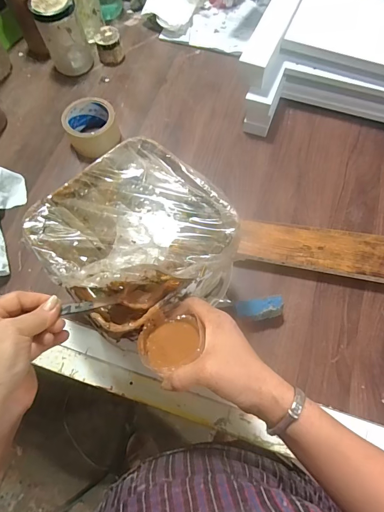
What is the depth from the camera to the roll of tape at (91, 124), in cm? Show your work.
Opposite edges: (78, 99), (103, 154)
Real size parallel to the image plane ≈ 11.4 cm
Size in pixels = sqrt((103 - 78)^2 + (154 - 99)^2) = 60 px
Focal length ≈ 350 px
Depth = focal length * real size / size in pixels = 350 * 11.4 / 60 = 66.5 cm
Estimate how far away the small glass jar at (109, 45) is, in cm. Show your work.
Opposite edges: (104, 25), (114, 66)
Real size parallel to the image plane ≈ 9.0 cm
Size in pixels = sqrt((114 - 104)^2 + (66 - 25)^2) = 42 px
Depth = focal length * real size / size in pixels = 350 * 9.0 / 42 = 75.0 cm
